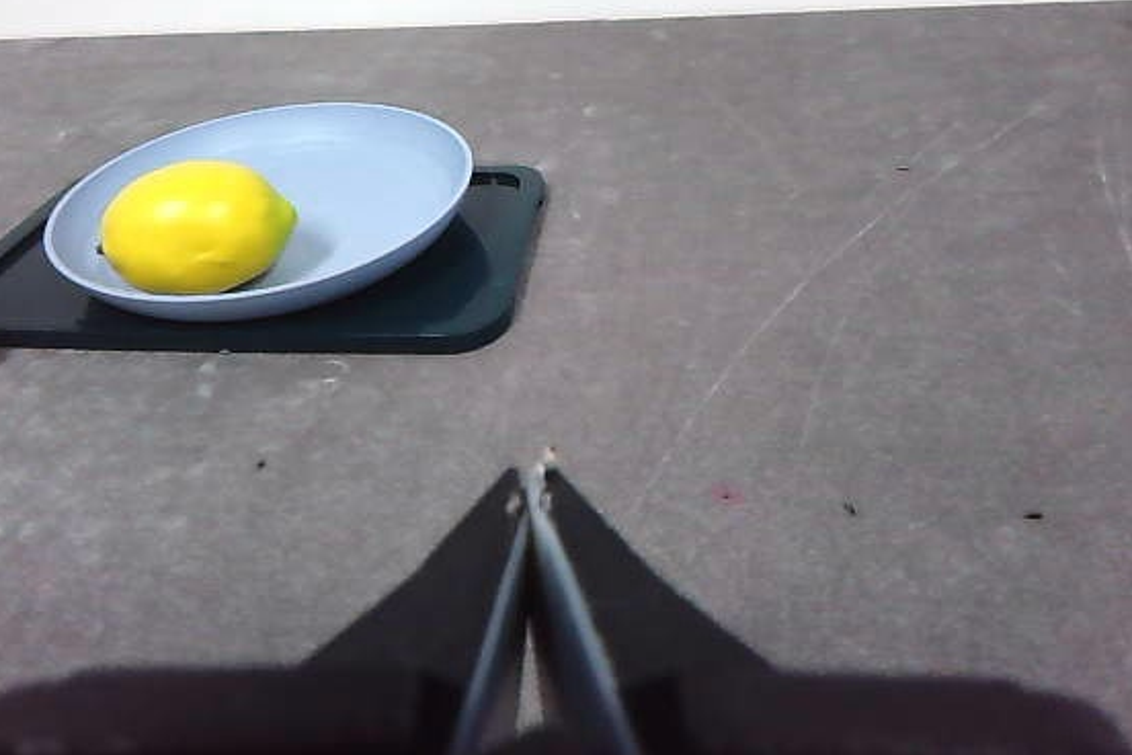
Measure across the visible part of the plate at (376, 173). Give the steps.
Real size ≈ 19.0 cm
Edge pixels: (47, 256), (470, 171)
Size in the image = √((470 − 47)² + (256 − 171)²) = 431 px
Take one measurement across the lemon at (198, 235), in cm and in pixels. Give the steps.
Real size ≈ 5.6 cm
Edge pixels: (198, 161), (198, 292)
Size in the image = 292 − 161 = 131 px
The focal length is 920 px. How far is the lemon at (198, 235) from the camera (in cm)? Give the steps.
Distance = focal length × real size ÷ size in the image = 920 × 5.6 ÷ 131 = 39.3 cm
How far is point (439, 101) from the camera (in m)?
0.61
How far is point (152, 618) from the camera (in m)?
0.27
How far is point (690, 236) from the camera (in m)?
0.44
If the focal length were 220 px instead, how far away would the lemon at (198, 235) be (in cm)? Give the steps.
Distance = focal length × real size ÷ size in the image = 220 × 5.6 ÷ 131 = 9.4 cm
